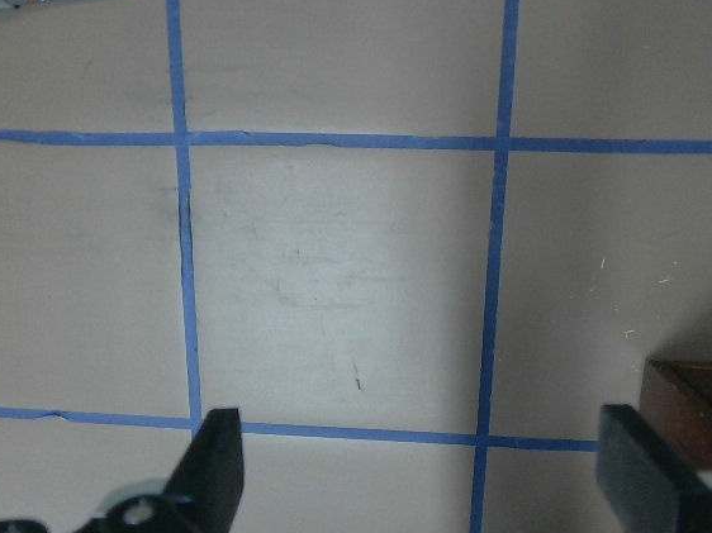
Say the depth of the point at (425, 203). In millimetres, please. Somewhere near 442 mm.
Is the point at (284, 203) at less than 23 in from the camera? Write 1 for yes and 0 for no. 1
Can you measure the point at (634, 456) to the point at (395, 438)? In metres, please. approx 0.383 m
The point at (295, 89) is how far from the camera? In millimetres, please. 433 mm or so.
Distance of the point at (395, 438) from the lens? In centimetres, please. About 48.9 cm from the camera.
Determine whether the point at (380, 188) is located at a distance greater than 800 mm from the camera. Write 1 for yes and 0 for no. 0
